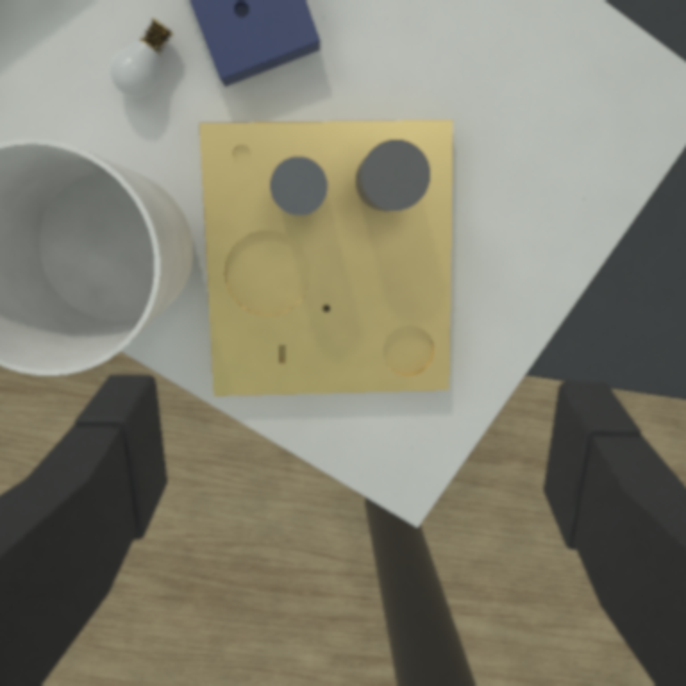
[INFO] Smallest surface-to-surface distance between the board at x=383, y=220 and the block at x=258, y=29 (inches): 0.8 inches
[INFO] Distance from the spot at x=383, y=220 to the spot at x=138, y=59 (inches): 6.1 inches
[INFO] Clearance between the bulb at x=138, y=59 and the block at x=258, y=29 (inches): 0.6 inches
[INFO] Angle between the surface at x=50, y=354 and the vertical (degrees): 2°
